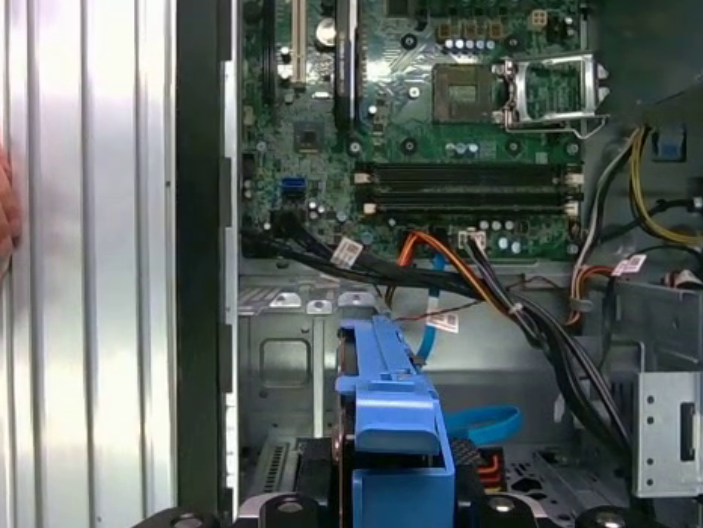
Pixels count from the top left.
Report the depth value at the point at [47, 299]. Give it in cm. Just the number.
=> 44.2
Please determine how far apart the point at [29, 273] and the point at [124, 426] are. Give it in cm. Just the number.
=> 13.3
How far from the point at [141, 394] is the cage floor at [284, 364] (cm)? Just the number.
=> 11.0
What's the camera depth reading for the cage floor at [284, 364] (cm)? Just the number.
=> 44.4
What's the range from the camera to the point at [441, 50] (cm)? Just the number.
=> 42.2
